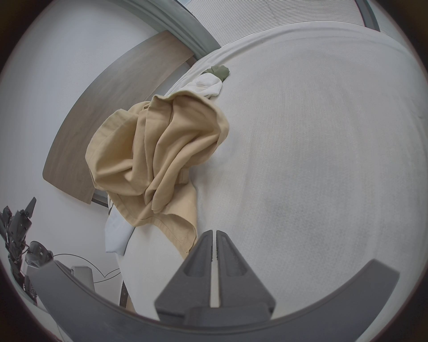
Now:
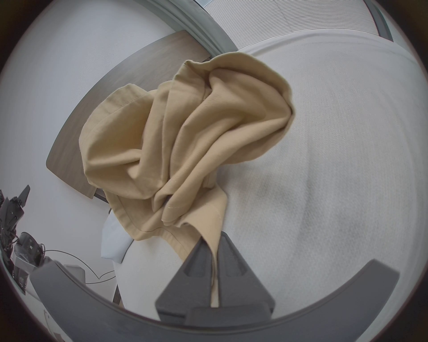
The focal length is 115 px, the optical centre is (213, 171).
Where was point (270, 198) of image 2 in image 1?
[221, 188]
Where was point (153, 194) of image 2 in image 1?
[144, 191]
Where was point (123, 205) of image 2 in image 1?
[122, 201]
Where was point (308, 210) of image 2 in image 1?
[244, 195]
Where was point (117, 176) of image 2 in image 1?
[117, 181]
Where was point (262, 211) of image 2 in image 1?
[215, 197]
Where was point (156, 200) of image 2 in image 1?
[146, 195]
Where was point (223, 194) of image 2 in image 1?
[192, 188]
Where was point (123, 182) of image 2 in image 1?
[122, 184]
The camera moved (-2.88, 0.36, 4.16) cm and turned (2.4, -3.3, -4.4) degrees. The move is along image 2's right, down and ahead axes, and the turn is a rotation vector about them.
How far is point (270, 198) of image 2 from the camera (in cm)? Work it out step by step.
Match in image 1: (221, 188)
Lens distortion: too large to triangulate
Depth ≈ 8.0 cm
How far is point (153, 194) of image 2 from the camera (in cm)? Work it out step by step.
Match in image 1: (144, 191)
Lens distortion: too large to triangulate
Depth ≈ 9.9 cm
